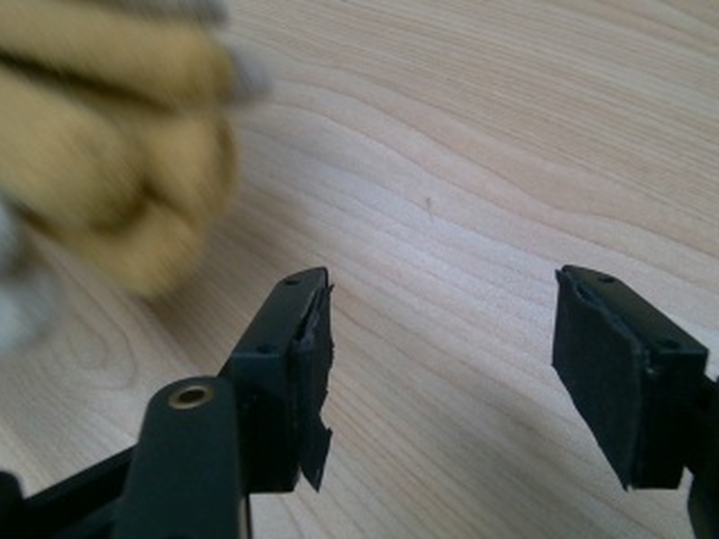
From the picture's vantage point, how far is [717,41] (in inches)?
6.85

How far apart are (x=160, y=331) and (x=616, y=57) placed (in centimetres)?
19.4

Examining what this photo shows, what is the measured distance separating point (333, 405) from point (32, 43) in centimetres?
10.9

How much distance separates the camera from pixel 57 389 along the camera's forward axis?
16.1 centimetres

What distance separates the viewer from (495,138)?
0.174 metres

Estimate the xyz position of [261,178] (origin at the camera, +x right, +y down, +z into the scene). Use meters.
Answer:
(-0.036, -0.035, 0.189)

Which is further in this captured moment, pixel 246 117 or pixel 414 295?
pixel 246 117

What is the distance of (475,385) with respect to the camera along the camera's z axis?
134 mm

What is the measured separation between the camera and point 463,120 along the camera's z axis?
0.182 meters

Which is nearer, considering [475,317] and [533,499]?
[533,499]

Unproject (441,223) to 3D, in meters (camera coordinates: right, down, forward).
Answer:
(0.028, -0.015, 0.162)

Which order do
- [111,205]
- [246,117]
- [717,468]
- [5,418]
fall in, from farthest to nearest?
1. [246,117]
2. [5,418]
3. [111,205]
4. [717,468]

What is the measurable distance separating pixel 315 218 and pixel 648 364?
0.127 metres

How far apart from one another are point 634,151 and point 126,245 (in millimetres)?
156

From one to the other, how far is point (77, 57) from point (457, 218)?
0.110m

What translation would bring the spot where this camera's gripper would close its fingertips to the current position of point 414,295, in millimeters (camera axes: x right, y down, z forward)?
(-1, 2, 40)

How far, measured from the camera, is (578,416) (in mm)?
124

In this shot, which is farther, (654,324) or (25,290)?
(25,290)

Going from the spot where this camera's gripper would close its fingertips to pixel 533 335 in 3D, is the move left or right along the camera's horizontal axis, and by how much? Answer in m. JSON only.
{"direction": "right", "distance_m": 0.031}

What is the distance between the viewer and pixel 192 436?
0.059m

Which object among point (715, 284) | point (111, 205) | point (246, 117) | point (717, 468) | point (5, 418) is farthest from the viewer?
point (246, 117)

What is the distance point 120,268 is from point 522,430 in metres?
0.105

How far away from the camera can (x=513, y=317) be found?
0.140 m

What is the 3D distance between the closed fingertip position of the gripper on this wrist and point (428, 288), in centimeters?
4.0

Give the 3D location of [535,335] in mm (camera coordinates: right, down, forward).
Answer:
(51, 19, 136)

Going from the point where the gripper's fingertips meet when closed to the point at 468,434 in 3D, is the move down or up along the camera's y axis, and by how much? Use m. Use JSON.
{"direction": "down", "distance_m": 0.037}

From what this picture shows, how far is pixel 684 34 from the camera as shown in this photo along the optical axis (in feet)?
0.588
